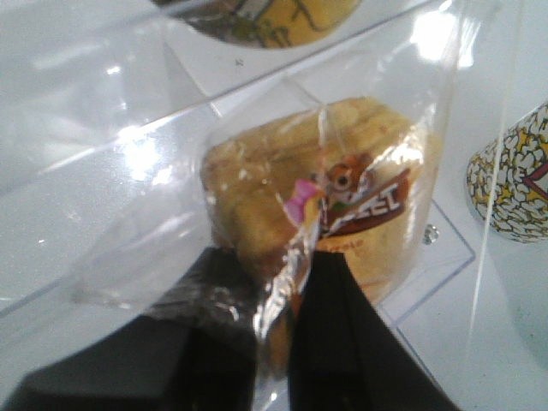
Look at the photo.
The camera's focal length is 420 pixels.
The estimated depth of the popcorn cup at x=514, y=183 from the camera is 302 millimeters.
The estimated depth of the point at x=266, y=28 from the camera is 88 millimeters.
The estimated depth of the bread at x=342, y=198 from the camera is 120 millimeters.
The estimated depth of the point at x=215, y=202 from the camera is 106 millimeters.
